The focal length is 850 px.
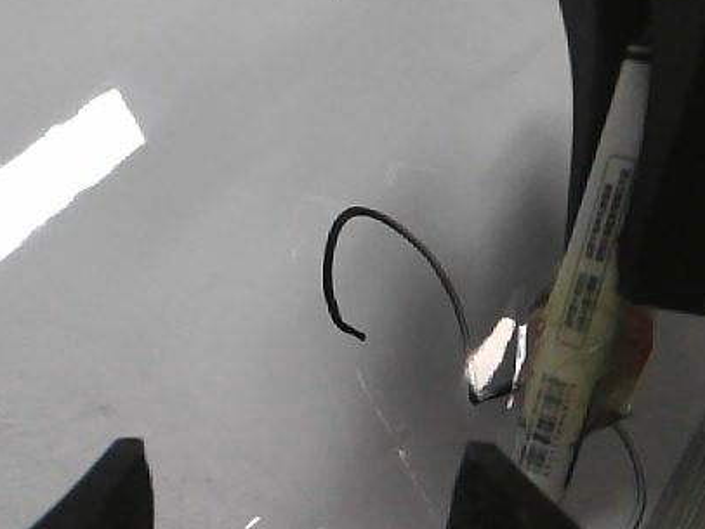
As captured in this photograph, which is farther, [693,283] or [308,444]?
[308,444]

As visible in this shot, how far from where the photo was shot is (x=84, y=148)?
23.2 cm

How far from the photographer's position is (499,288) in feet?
0.824

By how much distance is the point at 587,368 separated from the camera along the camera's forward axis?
0.184 m

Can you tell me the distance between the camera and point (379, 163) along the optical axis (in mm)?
259

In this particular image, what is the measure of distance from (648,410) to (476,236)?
2.68 inches

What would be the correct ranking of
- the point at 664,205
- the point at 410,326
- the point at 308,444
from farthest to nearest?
the point at 410,326 → the point at 308,444 → the point at 664,205

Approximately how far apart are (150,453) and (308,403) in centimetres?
4.2

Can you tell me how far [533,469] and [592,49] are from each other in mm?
95

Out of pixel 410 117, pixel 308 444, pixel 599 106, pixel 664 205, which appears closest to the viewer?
pixel 664 205

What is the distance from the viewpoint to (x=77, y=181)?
227mm

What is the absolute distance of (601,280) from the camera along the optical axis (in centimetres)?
17.6

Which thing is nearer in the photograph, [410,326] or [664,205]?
[664,205]

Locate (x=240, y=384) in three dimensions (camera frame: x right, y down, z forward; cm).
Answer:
(-2.8, 3.0, 21.6)

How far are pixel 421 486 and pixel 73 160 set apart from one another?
0.414ft

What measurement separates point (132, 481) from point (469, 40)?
9.06 inches

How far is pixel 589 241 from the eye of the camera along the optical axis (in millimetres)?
175

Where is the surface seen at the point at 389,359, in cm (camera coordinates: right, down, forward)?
(1.0, 2.6, 23.1)

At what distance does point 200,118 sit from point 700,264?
14.1cm

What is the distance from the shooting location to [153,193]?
0.232 m

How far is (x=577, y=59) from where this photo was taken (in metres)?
0.204

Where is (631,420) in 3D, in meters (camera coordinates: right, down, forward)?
(0.077, 0.043, 0.244)

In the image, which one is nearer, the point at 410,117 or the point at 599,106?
the point at 599,106
